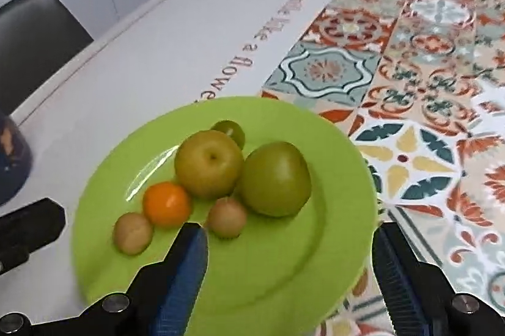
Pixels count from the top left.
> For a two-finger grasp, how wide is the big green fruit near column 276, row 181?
1.8 inches
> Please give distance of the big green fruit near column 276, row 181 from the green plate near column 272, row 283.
2.5 inches
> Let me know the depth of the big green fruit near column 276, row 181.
9.1 inches
